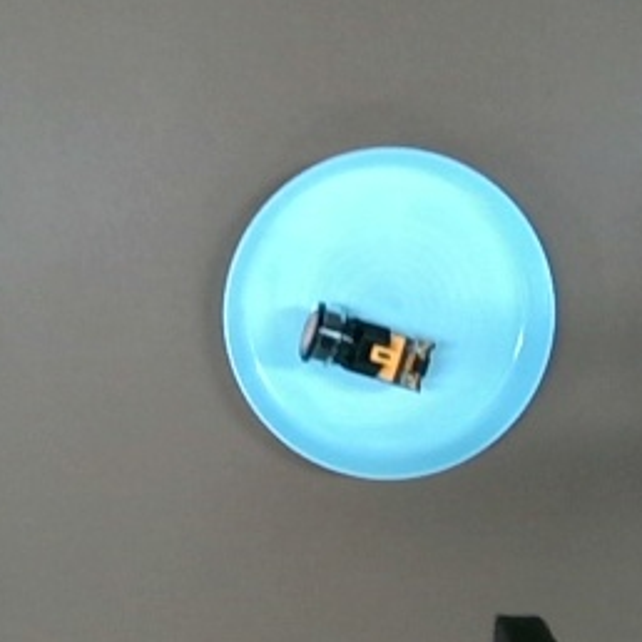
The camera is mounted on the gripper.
width (the blue plate):
18.5 cm
